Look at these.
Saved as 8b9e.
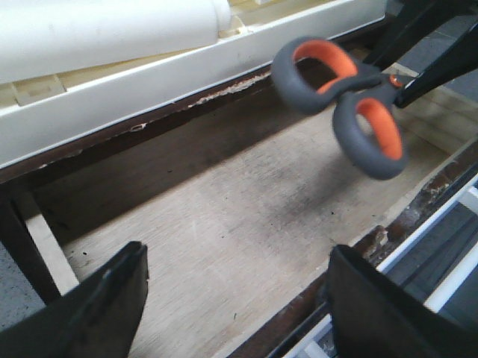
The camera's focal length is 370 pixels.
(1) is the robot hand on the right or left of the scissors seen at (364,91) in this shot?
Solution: Left.
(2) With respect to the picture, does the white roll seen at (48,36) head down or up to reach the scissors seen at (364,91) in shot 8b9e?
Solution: Down.
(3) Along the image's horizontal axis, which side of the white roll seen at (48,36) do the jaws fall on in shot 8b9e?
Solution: Right.
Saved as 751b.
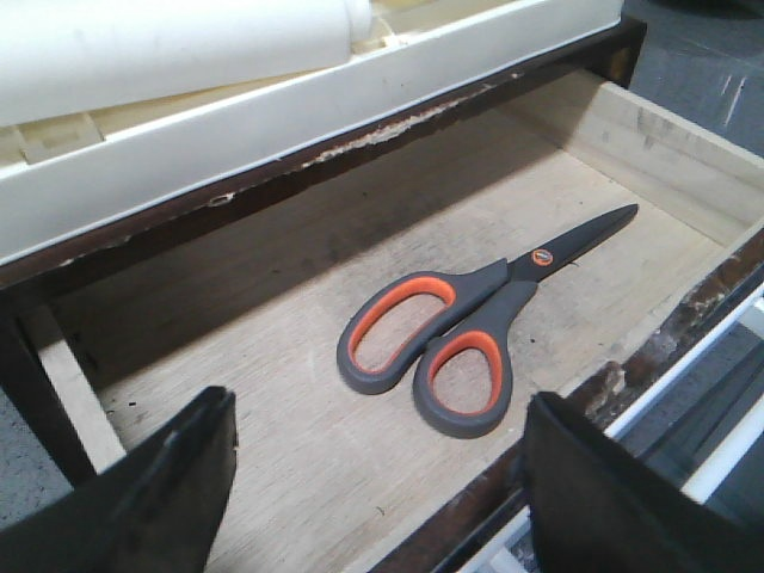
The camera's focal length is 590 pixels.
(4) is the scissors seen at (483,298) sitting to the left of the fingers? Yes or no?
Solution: No.
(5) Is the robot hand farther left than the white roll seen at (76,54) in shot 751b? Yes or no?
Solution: No.
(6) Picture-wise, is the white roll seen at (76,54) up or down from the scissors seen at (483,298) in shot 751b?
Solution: Up.
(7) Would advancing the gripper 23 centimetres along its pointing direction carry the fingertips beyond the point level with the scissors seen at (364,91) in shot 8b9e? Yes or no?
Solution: Yes.
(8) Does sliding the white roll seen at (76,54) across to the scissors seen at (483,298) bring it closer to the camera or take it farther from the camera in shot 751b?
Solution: Farther.
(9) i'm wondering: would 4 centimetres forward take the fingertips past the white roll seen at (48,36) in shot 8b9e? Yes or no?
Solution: No.
